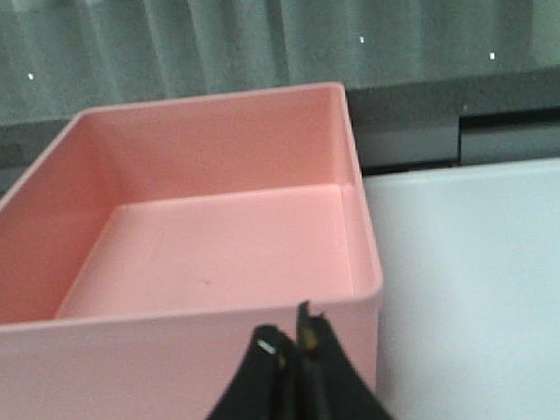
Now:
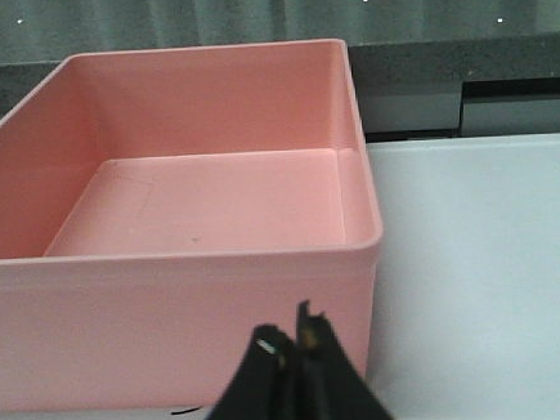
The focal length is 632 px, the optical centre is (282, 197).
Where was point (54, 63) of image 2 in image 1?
[66, 119]
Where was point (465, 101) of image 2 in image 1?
[463, 132]
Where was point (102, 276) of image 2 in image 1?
[119, 333]
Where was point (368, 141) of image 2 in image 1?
[369, 177]
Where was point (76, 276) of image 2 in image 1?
[95, 334]
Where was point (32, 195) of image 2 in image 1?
[50, 248]
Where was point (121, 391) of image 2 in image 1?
out of view
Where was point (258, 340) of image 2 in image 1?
on the gripper
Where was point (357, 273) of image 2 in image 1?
[359, 320]
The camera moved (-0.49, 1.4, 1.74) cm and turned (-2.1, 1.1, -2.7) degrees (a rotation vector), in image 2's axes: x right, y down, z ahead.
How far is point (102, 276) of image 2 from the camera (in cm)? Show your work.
In image 1: (119, 333)
Lens distortion: small
With the camera's turn undone = (119, 333) rotated by (2.1, -1.1, 2.7) degrees = (101, 302)
Parallax in y = 302 - 276 = 26 px
Pixels from centre = 302 - 197 = 105 px
Depth = (focal length * move down - pixels from centre * move ahead) / parallax = (632 * 1.4 - 105 * 1.74) / 26 = (884.8 - 182.7) / 26 = 702.1 / 26 = 27.0 cm
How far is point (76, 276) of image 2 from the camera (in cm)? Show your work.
In image 1: (95, 334)
Lens distortion: small
With the camera's turn undone = (95, 334) rotated by (2.1, -1.1, 2.7) degrees = (77, 301)
Parallax in y = 301 - 276 = 25 px
Pixels from centre = 301 - 197 = 104 px
Depth = (focal length * move down - pixels from centre * move ahead) / parallax = (632 * 1.4 - 104 * 1.74) / 25 = (884.8 - 180.96) / 25 = 703.84 / 25 = 28.2 cm
